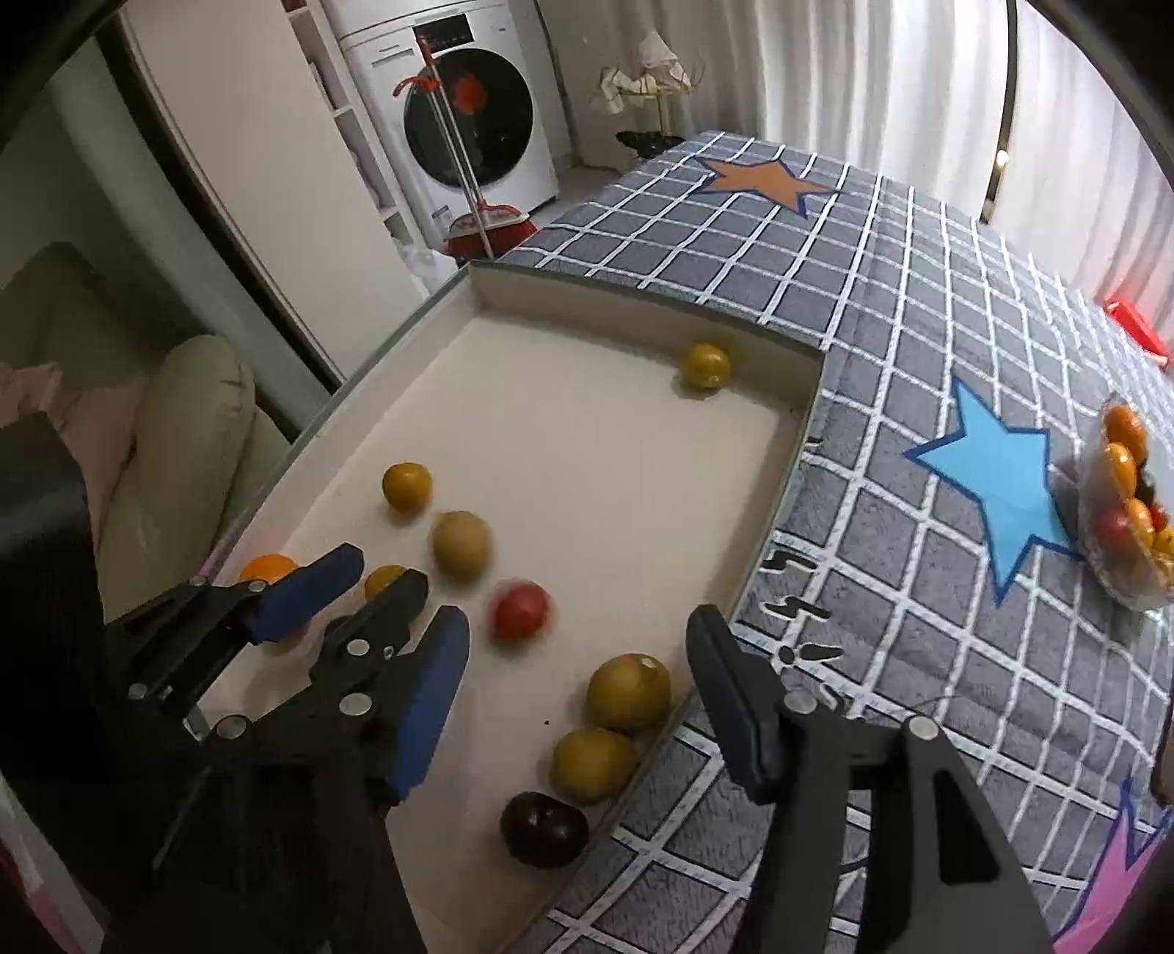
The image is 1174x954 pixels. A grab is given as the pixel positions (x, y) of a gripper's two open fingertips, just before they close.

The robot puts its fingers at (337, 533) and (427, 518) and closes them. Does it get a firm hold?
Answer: No

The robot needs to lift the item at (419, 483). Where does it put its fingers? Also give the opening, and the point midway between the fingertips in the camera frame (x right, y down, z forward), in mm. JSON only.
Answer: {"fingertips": [[381, 530], [451, 462]], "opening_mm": 45, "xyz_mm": [-73, -2, 198]}

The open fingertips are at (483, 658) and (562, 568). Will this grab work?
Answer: Yes

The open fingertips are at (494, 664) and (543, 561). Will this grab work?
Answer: Yes

